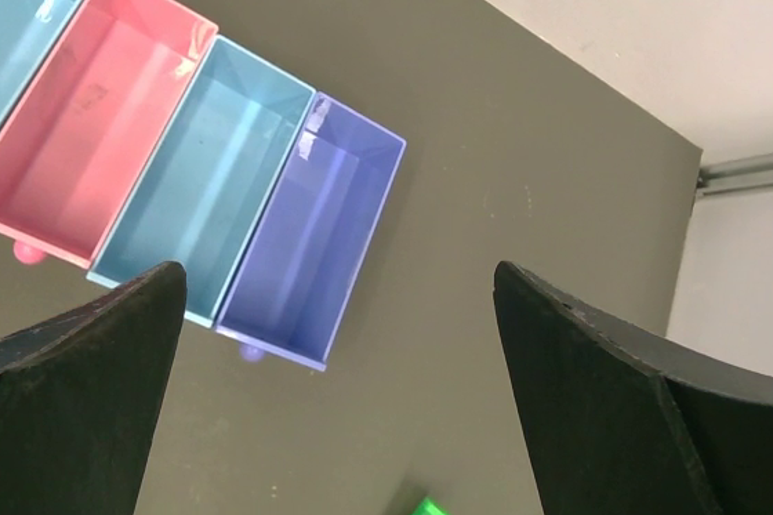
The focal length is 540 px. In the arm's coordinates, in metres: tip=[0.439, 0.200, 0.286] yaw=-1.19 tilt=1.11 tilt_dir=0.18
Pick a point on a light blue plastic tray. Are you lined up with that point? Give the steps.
Light blue plastic tray: pixel (193, 207)
Spot straight below the gripper: (219, 290)
Error right in the image ≈ -0.010 m
Error up in the image ≈ 0.061 m
Image right, in the arm's axes = (cos(yaw), sin(yaw)) = (cos(-1.19), sin(-1.19)) = (0.372, -0.928)
Image up, in the arm's axes = (-sin(yaw), cos(yaw)) = (0.928, 0.372)
Move = error right × image right + error up × image up = -0.010 × (0.372, -0.928) + 0.061 × (0.928, 0.372) = (0.053, 0.032) m
Target = tip + move = (0.439, 0.200) + (0.053, 0.032) = (0.492, 0.232) m
Distance to move = √(0.053² + 0.032²) = 0.062 m
Lined up (within 0.02 m)? 0.062 ≥ 0.02, so no
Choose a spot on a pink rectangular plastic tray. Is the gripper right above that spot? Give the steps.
Pink rectangular plastic tray: pixel (53, 182)
Spot straight below the gripper: (219, 290)
Error right in the image ≈ -0.102 m
Error up in the image ≈ 0.071 m
Image right, in the arm's axes = (cos(yaw), sin(yaw)) = (cos(-1.19), sin(-1.19)) = (0.372, -0.928)
Image up, in the arm's axes = (-sin(yaw), cos(yaw)) = (0.928, 0.372)
Move = error right × image right + error up × image up = -0.102 × (0.372, -0.928) + 0.071 × (0.928, 0.372) = (0.028, 0.121) m
Target = tip + move = (0.439, 0.200) + (0.028, 0.121) = (0.467, 0.321) m
Distance to move = √(0.028² + 0.121²) = 0.124 m
Lined up (within 0.02 m)? 0.124 ≥ 0.02, so no
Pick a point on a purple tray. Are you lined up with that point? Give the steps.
Purple tray: pixel (286, 300)
Spot straight below the gripper: (219, 290)
Error right in the image ≈ 0.062 m
Error up in the image ≈ -0.004 m
Image right, in the arm's axes = (cos(yaw), sin(yaw)) = (cos(-1.19), sin(-1.19)) = (0.372, -0.928)
Image up, in the arm's axes = (-sin(yaw), cos(yaw)) = (0.928, 0.372)
Move = error right × image right + error up × image up = 0.062 × (0.372, -0.928) + (-0.004) × (0.928, 0.372) = (0.019, -0.059) m
Target = tip + move = (0.439, 0.200) + (0.019, -0.059) = (0.458, 0.141) m
Distance to move = √(0.019² + (-0.059)²) = 0.062 m
Lined up (within 0.02 m)? 0.062 ≥ 0.02, so no
